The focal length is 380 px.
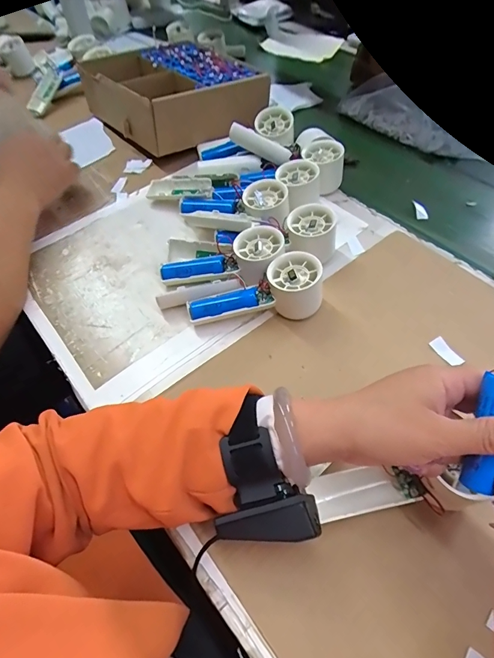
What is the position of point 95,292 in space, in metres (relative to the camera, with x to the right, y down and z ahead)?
(-0.184, -0.045, 0.465)

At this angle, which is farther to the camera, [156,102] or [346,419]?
[156,102]

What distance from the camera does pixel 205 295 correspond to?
43.5 cm

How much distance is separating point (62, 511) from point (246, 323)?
0.823ft

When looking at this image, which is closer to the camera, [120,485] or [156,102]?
[120,485]

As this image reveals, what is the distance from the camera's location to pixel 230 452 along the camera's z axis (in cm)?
25.9

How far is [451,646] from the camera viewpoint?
264 mm

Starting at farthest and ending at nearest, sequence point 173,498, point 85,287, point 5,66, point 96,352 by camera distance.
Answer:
point 5,66
point 85,287
point 96,352
point 173,498

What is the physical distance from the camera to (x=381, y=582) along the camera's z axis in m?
0.287

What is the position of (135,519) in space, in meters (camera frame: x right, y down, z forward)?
(-0.083, 0.142, 0.284)

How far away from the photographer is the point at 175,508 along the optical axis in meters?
0.263

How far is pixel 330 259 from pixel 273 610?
1.205 feet

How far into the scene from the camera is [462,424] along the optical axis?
22.5 centimetres

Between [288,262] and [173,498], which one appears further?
[288,262]

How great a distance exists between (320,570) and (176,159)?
0.598 metres

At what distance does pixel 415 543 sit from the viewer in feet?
0.987

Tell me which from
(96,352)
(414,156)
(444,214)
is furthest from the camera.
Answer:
(414,156)

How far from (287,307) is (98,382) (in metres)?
0.216

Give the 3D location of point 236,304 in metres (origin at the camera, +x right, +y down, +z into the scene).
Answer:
(-0.012, -0.028, 0.422)

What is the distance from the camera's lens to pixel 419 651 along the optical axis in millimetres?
263

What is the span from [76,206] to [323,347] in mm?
439

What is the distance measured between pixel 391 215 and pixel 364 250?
0.086 metres

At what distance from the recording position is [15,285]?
0.458 metres
